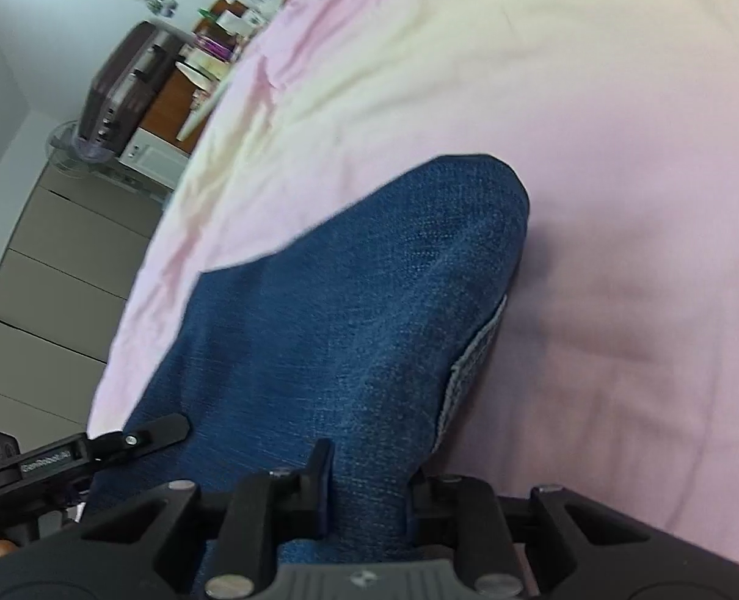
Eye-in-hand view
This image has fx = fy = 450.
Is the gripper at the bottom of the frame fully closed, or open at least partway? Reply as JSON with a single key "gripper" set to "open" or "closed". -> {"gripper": "open"}
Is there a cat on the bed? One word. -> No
Given 3ft, is the cluttered wooden desk at (225,34) nearer the camera than that? -> nope
So is pixel (140,227) further from the camera than 6ft, would you say? -> yep
From the camera, how far is the dark suitcase at (127,89)? I need it in feet. Roughly is fine. -> approximately 4ft
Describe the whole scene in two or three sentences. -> A piece of dark blue denim is held by black gripper jaws over a bed with a pastel pink and yellow sheet. Another black gripper part reaches in from the left edge. In the tilted background there's a dark suitcase, a cluttered brown surface, a fan and a tiled floor.
Is pixel (518,56) nearer to the point the photo was taken from than pixel (460,37)? -> yep
